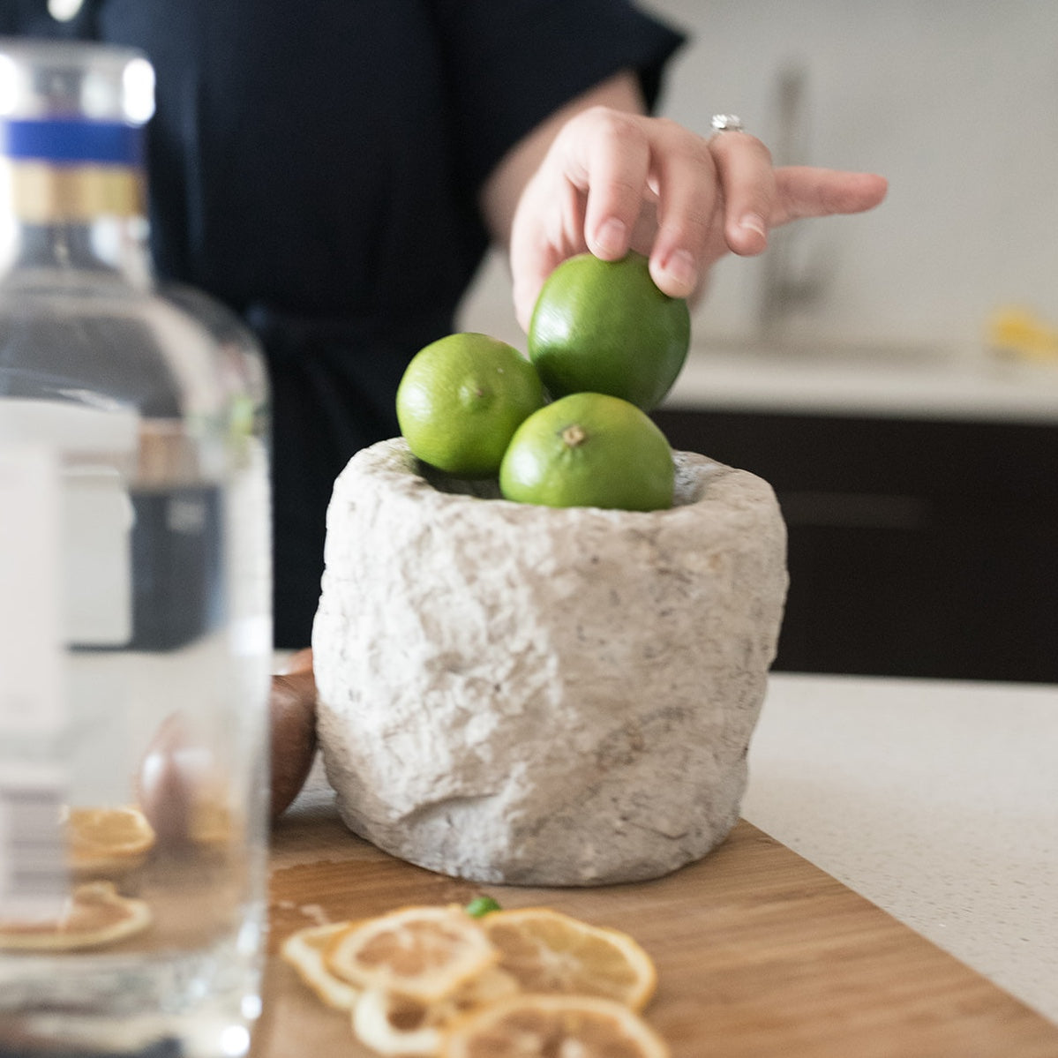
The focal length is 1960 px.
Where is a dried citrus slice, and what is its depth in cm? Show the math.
Position in the image: (570, 956)
Edges: (479, 925), (655, 982)
Apparent size = √((655 - 479)² + (982 - 925)²) = 185 px
Actual size ≈ 5.7 cm
Distance from the camera = focal length · actual size / apparent size = 1960 · 5.7 / 185 = 60.4 cm
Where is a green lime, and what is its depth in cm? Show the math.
Position in the image: (589, 456)
Edges: (504, 456), (671, 458)
Apparent size = √((671 - 504)² + (458 - 456)²) = 167 px
Actual size ≈ 5.6 cm
Distance from the camera = focal length · actual size / apparent size = 1960 · 5.6 / 167 = 65.7 cm
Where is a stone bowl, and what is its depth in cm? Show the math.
Position in the image: (544, 671)
Edges: (318, 677), (772, 658)
Apparent size = √((772 - 318)² + (677 - 658)²) = 454 px
Actual size ≈ 15.4 cm
Distance from the camera = focal length · actual size / apparent size = 1960 · 15.4 / 454 = 66.5 cm
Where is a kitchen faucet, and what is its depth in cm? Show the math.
Position in the image: (783, 246)
Edges: (779, 329), (793, 64)
Apparent size = √((793 - 779)² + (329 - 64)²) = 265 px
Actual size ≈ 28.2 cm
Distance from the camera = focal length · actual size / apparent size = 1960 · 28.2 / 265 = 208.6 cm
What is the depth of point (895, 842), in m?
0.74
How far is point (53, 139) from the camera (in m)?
0.52
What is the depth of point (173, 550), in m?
0.55
